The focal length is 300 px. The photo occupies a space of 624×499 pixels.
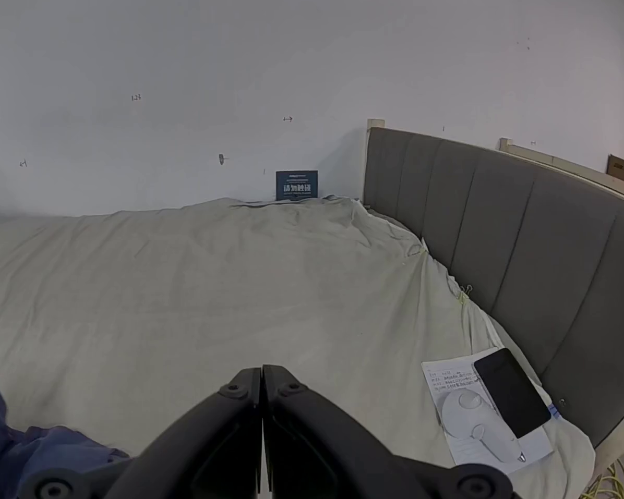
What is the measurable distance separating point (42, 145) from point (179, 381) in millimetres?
1289

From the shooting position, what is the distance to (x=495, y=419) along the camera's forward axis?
30.5 centimetres

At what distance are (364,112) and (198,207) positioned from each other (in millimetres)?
800

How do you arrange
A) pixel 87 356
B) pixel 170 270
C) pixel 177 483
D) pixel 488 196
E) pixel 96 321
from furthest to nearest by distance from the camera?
pixel 170 270
pixel 488 196
pixel 96 321
pixel 87 356
pixel 177 483

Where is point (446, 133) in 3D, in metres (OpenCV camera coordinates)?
(0.664, -0.548, 1.285)

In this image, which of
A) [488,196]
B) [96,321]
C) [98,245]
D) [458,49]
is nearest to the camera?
[96,321]

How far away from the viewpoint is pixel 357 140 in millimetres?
1214

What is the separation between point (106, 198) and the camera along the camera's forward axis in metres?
1.065

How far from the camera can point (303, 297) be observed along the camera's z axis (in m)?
0.578

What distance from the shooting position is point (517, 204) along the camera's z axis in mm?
439

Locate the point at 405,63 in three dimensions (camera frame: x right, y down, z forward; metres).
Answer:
(0.436, -0.800, 1.106)

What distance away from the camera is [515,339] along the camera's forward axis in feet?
1.425

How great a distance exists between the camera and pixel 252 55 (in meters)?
0.974

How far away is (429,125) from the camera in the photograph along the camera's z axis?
1.252m

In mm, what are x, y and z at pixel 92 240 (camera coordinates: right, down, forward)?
(-692, -26, 766)

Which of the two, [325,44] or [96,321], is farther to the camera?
[325,44]

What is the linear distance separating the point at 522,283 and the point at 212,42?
1221 mm

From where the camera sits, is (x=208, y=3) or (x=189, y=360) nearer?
(x=189, y=360)

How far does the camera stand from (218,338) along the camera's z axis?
1.527 feet

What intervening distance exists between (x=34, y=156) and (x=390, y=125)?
1.629 m

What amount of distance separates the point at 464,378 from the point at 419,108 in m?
1.182

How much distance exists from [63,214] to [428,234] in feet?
4.845

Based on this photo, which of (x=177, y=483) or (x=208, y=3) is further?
(x=208, y=3)
